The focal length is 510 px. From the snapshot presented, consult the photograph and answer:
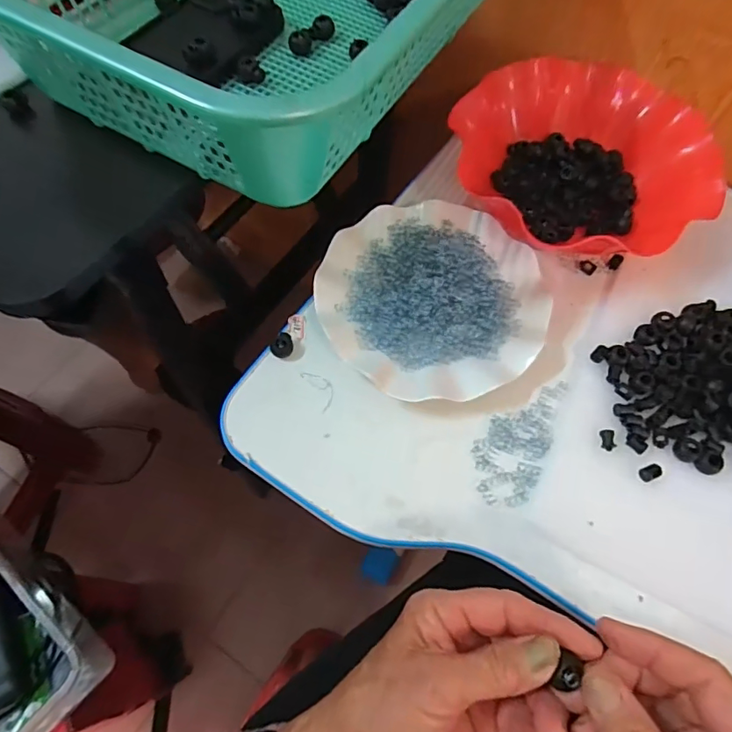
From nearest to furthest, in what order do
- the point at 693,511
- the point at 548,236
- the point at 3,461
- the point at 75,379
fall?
the point at 693,511, the point at 548,236, the point at 3,461, the point at 75,379

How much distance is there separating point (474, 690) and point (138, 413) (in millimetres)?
1003

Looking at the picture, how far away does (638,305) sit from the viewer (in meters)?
0.425

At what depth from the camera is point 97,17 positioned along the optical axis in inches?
15.41

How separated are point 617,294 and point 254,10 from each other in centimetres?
37.0

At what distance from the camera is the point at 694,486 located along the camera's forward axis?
35.2 cm

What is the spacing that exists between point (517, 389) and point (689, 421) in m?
0.123

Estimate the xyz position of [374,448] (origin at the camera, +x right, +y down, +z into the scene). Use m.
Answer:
(0.006, 0.061, 0.371)

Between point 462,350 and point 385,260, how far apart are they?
104 mm

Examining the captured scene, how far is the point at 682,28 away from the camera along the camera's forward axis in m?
0.437

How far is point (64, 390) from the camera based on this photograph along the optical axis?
1196 mm

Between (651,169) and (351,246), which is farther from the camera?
(651,169)

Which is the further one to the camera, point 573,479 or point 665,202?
point 665,202

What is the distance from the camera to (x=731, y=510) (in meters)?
0.348

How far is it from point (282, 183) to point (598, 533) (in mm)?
314

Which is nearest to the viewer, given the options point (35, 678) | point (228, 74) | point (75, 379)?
point (228, 74)

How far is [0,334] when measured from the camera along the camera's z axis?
3.229 ft

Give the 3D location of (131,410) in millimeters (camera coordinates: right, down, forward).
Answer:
(-499, 94, 1075)

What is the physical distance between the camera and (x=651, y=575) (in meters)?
0.335

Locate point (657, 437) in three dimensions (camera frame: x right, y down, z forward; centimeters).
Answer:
(21.1, 5.2, 36.6)

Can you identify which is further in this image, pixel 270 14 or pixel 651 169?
pixel 651 169

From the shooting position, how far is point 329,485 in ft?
1.177
